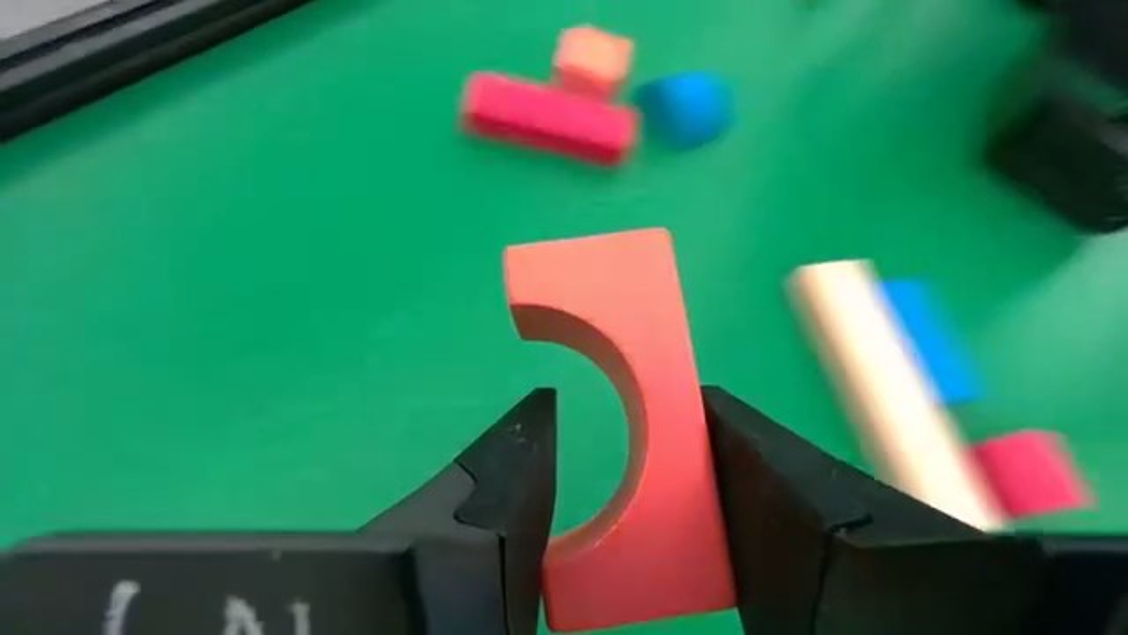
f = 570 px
How far apart are the red block at [519, 112] and the blue block at [682, 99] in real space, point to point? (Unit: centimetres) A rough figure will do. Just the number.
=> 8
Let me know whether the blue block at [682, 99] exceeds 10 cm in width. (Y/N)
=> N
Find the true width of the red block at [519, 112]. (Unit: centimetres) A rough figure will do. Just the number.
=> 3
The red block at [519, 112]: how long? (Unit: centimetres) A rough figure will do. Just the number.
=> 8
